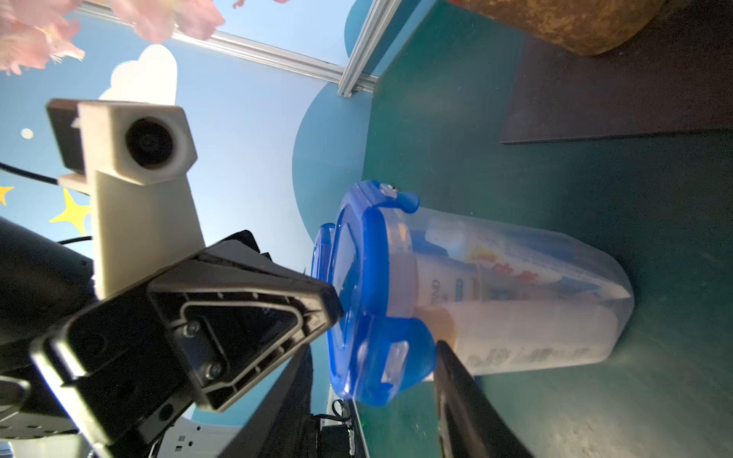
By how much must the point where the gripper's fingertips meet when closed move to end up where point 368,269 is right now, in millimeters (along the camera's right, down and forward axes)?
(0, -34, -10)

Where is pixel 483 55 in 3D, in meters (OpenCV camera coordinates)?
(0.123, -0.157, 0.273)

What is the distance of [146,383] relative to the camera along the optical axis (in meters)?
0.10

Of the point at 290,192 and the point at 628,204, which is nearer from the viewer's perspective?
the point at 628,204

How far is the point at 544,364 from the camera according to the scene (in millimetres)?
119

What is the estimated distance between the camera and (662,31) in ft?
0.43

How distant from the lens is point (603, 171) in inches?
5.99

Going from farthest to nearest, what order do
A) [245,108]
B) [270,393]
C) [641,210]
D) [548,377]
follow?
[245,108]
[548,377]
[641,210]
[270,393]

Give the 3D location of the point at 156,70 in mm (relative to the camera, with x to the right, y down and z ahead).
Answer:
(-515, -327, 628)

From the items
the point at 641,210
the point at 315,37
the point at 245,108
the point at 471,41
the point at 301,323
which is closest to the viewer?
the point at 301,323

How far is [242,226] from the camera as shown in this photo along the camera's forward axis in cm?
71.3

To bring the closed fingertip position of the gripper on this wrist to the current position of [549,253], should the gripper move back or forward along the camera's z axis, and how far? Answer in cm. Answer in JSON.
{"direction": "forward", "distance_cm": 2.7}

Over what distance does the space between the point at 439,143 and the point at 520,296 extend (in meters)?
0.26

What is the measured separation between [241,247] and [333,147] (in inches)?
25.54

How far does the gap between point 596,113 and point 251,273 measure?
0.698 ft

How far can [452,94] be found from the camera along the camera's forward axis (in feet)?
1.05

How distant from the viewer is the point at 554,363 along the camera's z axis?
4.75 inches

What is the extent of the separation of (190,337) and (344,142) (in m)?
0.69

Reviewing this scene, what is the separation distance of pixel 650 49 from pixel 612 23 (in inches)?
0.89

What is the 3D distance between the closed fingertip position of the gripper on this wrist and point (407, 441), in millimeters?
323

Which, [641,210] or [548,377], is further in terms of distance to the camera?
[548,377]

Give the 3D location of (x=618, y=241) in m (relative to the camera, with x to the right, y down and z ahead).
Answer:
(0.138, 0.014, 0.141)

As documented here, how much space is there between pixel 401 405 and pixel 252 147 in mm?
652

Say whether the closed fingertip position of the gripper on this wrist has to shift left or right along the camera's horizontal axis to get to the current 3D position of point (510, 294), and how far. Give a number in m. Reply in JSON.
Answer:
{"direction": "right", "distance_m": 0.058}

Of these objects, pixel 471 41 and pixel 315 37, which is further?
pixel 315 37

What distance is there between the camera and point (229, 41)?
640 millimetres

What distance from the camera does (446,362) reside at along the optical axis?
8.2 cm
